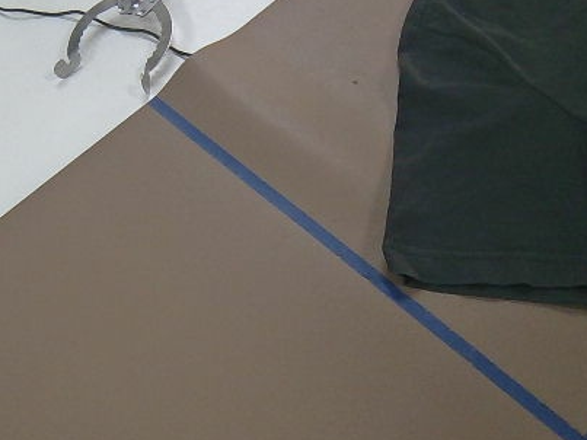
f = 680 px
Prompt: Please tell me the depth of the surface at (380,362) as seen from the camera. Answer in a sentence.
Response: The depth of the surface at (380,362) is 0.434 m.

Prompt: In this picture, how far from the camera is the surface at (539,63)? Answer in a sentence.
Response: The scene depth at the surface at (539,63) is 0.544 m.

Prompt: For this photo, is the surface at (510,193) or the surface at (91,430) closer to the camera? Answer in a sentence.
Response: Of the surface at (510,193) and the surface at (91,430), the one in front from the camera's view is the surface at (91,430).

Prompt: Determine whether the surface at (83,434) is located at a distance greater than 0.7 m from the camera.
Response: Nope

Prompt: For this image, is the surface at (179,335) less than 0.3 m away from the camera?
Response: Nope

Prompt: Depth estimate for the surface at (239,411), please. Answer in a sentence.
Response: The camera sees the surface at (239,411) at a depth of 0.422 m.

